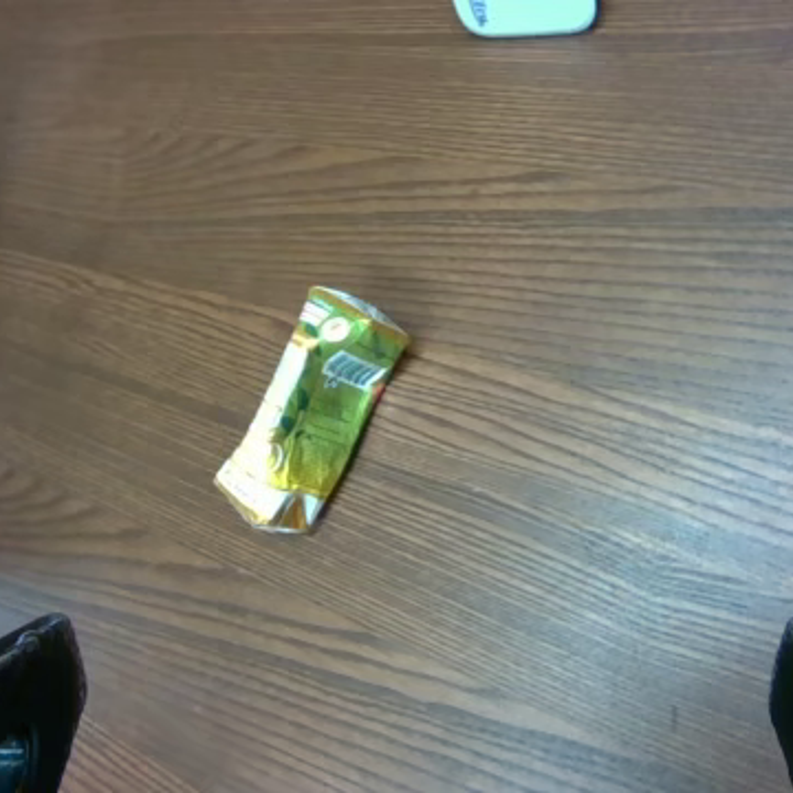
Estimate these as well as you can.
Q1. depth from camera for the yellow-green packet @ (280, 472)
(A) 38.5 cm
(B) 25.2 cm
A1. (A)

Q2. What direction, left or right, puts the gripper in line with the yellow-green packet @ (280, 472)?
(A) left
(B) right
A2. (A)

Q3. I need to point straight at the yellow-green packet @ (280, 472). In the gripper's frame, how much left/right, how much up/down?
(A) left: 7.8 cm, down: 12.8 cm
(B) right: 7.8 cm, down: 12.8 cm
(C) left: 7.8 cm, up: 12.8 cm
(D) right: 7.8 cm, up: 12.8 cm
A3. (A)

